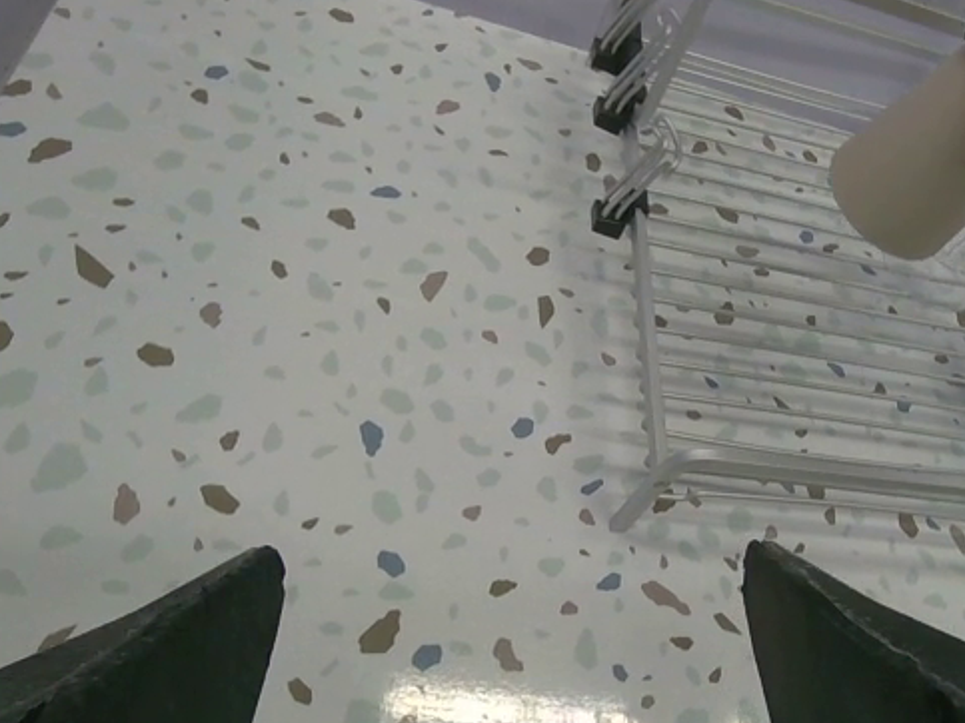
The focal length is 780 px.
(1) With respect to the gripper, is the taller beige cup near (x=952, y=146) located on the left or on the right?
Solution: right
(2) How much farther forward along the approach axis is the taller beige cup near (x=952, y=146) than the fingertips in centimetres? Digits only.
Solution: 29
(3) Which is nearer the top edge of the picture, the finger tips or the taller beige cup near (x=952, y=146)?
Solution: the taller beige cup near (x=952, y=146)
